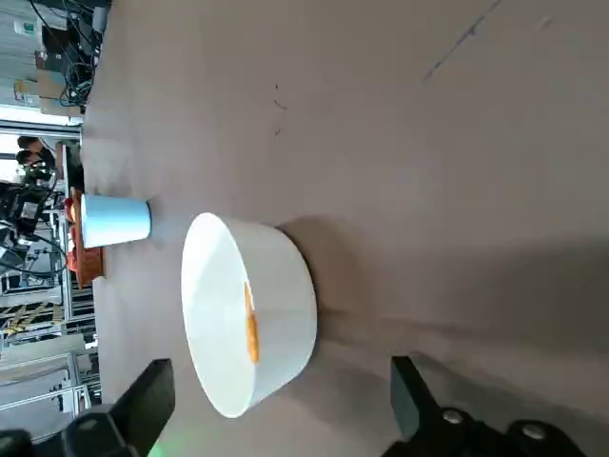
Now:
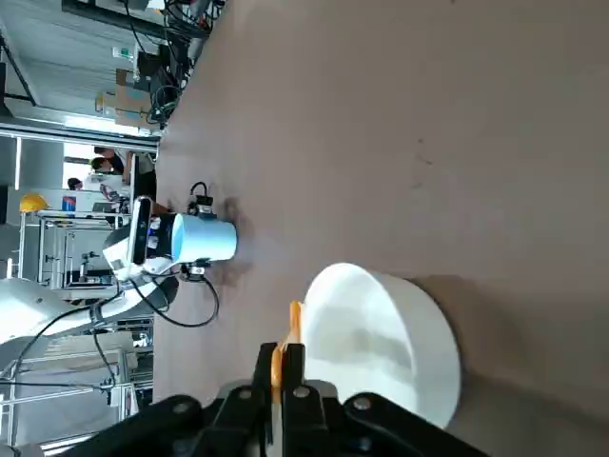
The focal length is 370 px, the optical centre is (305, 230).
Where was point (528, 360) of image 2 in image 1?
[363, 286]
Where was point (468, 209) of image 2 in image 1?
[314, 148]
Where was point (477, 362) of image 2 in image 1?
[329, 297]
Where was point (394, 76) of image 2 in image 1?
[253, 23]
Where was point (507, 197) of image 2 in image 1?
[340, 130]
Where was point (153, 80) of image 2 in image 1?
[63, 58]
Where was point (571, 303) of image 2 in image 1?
[388, 224]
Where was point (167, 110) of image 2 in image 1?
[83, 91]
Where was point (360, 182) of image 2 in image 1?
[236, 138]
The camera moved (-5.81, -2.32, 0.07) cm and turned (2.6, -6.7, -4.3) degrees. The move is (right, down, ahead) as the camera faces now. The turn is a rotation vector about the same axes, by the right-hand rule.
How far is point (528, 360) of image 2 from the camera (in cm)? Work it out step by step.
Same point in image 1: (363, 286)
Lens distortion: small
Corrected for the turn = (363, 286) rotated by (-2.6, 6.7, 4.3) degrees = (404, 311)
Shift in x = 404 - 528 = -124 px
Pixels from centre = 404 - 305 = 99 px
Depth = (focal length * move right - pixels from centre * move ahead) / shift = (370 * (-5.81) - 99 * 0.07) / (-124) = (-2149.7 - 6.93) / (-124) = -2156.63 / (-124) = 17.4 cm
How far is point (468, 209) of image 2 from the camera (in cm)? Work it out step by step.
Same point in image 1: (314, 148)
Lens distortion: small
Corrected for the turn = (314, 148) rotated by (-2.6, 6.7, 4.3) degrees = (363, 167)
Shift in x = 363 - 468 = -105 px
Pixels from centre = 363 - 305 = 58 px
Depth = (focal length * move right - pixels from centre * move ahead) / shift = (370 * (-5.81) - 58 * 0.07) / (-105) = (-2149.7 - 4.06) / (-105) = -2153.76 / (-105) = 20.5 cm
